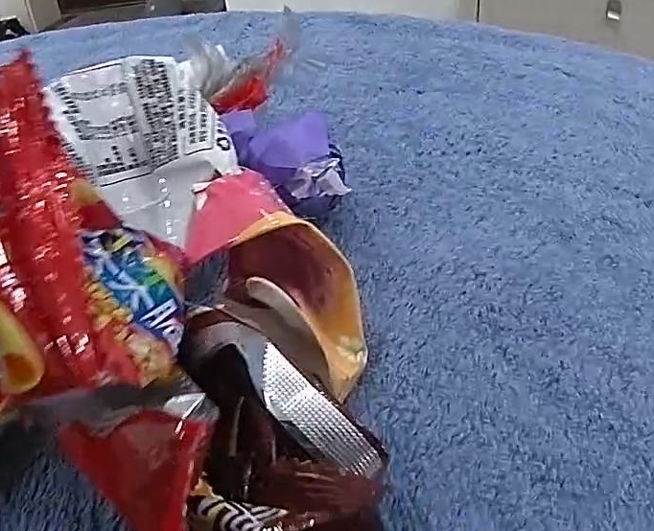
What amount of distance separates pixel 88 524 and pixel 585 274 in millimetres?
158

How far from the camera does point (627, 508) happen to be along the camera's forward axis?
0.380 ft

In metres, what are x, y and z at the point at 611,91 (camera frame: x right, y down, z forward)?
(0.150, -0.096, 0.277)

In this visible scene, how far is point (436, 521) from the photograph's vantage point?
11.7 cm

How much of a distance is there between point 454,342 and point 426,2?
1414 millimetres

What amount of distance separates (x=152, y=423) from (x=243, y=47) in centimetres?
28.6

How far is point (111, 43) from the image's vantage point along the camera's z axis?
1.173 ft

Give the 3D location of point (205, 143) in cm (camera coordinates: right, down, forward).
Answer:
(-3.5, -3.7, 17.1)

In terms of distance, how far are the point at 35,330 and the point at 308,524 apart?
5.1 cm

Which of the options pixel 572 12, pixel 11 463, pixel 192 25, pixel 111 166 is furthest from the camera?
pixel 572 12

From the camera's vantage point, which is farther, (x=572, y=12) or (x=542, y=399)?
(x=572, y=12)

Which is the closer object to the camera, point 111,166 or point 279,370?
point 279,370

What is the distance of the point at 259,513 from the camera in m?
0.09

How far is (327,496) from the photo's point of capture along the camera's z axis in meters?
0.09

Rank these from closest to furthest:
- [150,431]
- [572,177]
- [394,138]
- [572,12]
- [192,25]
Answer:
1. [150,431]
2. [572,177]
3. [394,138]
4. [192,25]
5. [572,12]

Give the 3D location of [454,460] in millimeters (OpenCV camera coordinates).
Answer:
(30, 44, 128)

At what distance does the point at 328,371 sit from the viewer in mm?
134

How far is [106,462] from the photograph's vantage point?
8.1cm

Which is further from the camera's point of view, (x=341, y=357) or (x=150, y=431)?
(x=341, y=357)

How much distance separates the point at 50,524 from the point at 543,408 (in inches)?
4.84

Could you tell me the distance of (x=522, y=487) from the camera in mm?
122

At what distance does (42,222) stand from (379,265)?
11.3 cm

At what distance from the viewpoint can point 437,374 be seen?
0.15m
